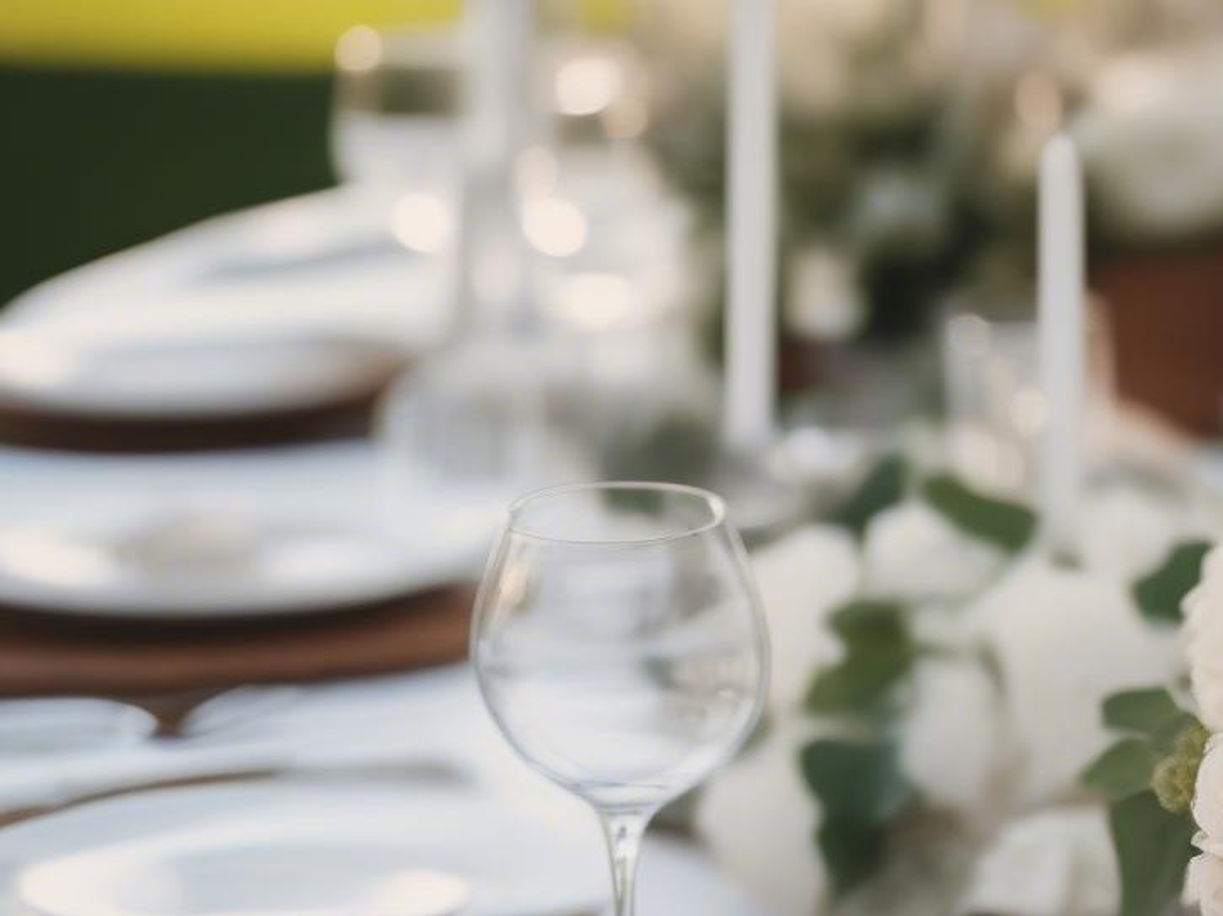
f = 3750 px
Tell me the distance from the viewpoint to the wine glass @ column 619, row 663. ~46.4 inches
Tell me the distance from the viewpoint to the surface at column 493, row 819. ~59.4 inches
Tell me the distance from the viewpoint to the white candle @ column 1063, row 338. ~61.7 inches
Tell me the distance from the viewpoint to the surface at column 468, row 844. ~58.0 inches
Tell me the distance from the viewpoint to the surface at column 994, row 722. ~55.5 inches
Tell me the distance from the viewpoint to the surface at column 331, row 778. ~61.1 inches
